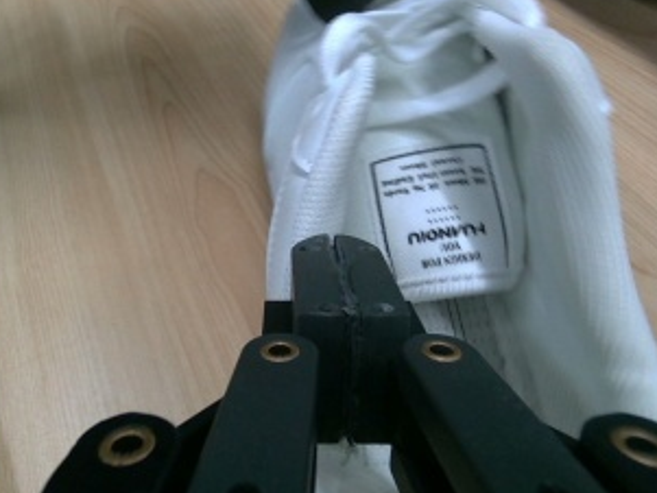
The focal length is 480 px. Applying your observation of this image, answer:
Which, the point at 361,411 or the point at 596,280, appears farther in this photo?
the point at 596,280

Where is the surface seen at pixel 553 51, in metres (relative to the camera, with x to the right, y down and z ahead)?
(0.048, -0.042, 0.105)

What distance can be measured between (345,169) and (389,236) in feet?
0.080

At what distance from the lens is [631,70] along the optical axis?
22.9 cm

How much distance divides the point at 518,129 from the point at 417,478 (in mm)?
98

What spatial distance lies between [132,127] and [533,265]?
225mm

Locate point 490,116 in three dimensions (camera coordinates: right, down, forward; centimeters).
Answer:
(4.6, -3.7, 13.9)

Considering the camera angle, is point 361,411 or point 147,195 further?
point 147,195

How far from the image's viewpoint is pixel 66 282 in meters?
0.216

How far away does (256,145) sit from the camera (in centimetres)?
24.1

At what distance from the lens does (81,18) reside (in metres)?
0.326

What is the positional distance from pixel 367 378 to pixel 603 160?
6.7 centimetres

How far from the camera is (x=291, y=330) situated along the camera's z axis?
0.086 m

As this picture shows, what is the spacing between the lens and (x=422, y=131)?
0.470 ft

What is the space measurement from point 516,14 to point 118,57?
0.826ft

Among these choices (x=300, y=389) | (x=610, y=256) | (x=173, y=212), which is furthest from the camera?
(x=173, y=212)

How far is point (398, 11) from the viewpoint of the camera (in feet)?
0.473

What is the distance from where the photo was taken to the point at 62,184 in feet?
0.812

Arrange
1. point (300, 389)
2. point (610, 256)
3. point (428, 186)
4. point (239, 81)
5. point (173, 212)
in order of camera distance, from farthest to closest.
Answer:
point (239, 81) → point (173, 212) → point (428, 186) → point (610, 256) → point (300, 389)

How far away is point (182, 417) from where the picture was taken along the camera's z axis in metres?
0.177

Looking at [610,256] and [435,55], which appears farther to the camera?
[435,55]

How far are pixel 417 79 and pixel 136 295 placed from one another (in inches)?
5.79

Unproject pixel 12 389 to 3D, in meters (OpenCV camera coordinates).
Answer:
(-0.136, 0.061, 0.192)
